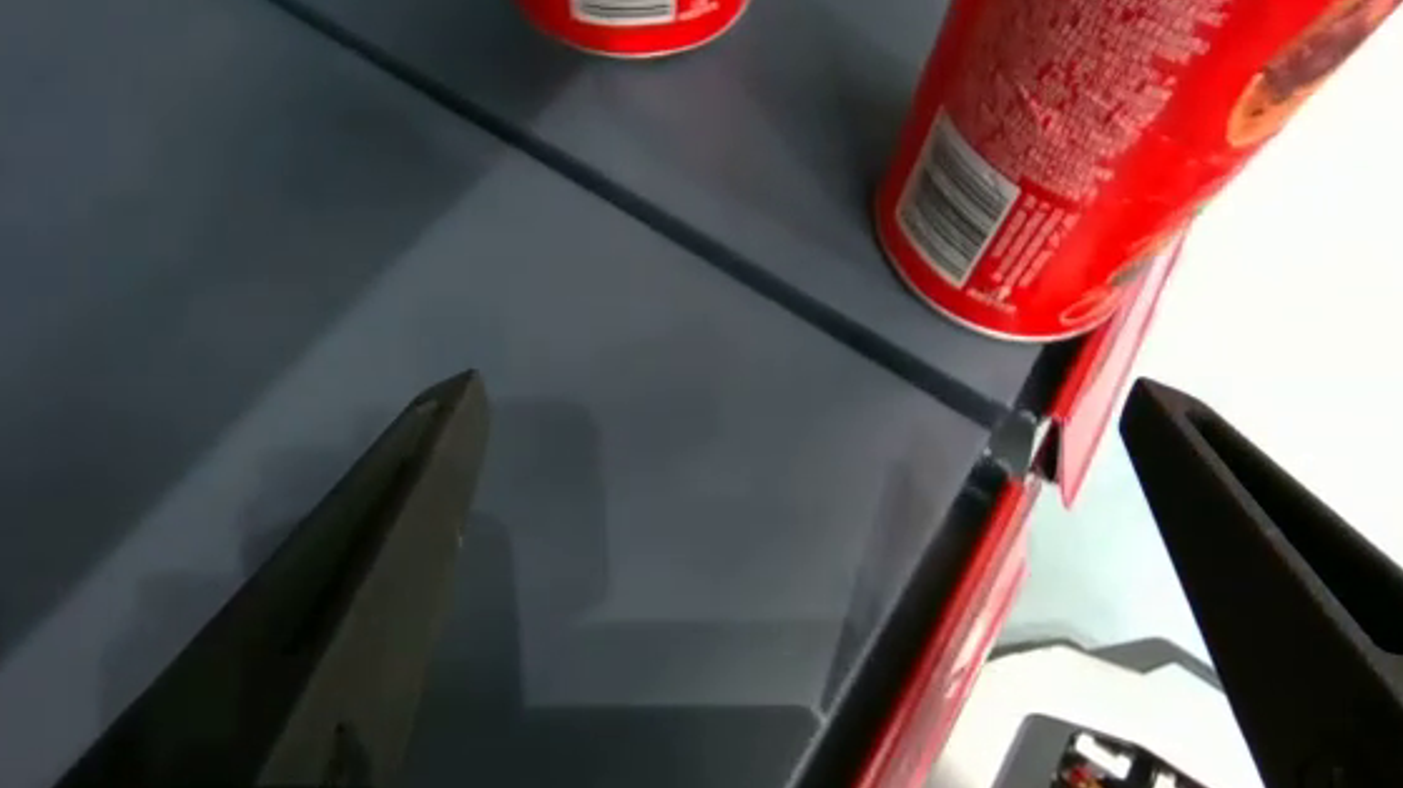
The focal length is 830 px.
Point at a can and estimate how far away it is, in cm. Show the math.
Position in the image: (631, 16)
Endpoints: (528, 16), (739, 16)
Size in pixels = 739 - 528 = 211 px
Physical size ≈ 5.5 cm
Distance = focal length · physical size / size in pixels = 830 · 5.5 / 211 = 21.6 cm
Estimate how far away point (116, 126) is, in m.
0.199
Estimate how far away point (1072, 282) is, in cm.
17.7
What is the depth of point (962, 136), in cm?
16.2
